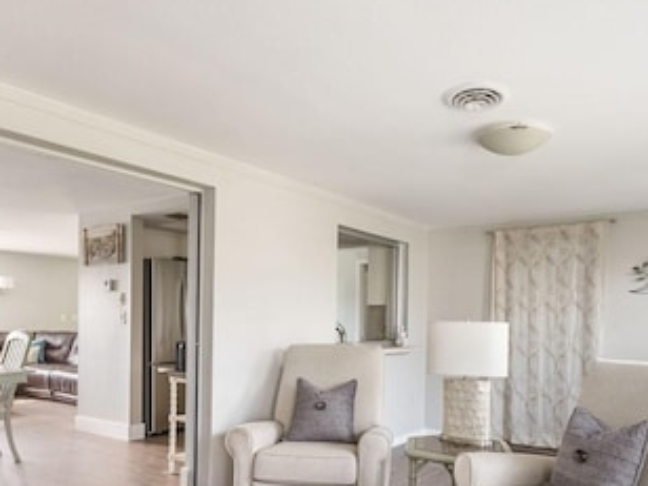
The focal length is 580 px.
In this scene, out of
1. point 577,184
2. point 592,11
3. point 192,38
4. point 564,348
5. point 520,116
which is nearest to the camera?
point 592,11

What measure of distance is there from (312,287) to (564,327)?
7.69ft

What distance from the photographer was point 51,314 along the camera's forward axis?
373 inches

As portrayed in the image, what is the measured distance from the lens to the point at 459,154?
3.47m

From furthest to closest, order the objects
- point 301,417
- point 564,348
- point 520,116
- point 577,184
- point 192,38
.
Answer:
point 564,348, point 577,184, point 301,417, point 520,116, point 192,38

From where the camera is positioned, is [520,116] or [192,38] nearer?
[192,38]

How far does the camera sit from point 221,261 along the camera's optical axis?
3.68 m

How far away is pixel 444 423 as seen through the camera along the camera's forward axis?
298 centimetres

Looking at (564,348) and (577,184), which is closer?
(577,184)

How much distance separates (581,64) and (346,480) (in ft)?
7.41

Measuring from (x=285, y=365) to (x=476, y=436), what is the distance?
55.7 inches

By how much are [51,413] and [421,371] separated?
4277 mm

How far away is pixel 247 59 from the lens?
94.3 inches

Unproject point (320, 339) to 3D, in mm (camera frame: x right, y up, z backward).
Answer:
(-10, -769, -4449)

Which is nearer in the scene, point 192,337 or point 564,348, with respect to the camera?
point 192,337

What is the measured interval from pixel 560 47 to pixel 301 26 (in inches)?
36.7

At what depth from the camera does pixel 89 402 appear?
227 inches

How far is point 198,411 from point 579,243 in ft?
11.5

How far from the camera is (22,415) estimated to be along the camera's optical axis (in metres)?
6.58

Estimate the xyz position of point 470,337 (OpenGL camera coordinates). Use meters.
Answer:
(0.75, -0.49, -2.83)

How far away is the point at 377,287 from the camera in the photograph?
18.5ft

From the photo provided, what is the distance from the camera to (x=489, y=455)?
2491 mm

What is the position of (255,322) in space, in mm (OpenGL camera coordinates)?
(-439, -551, -3869)
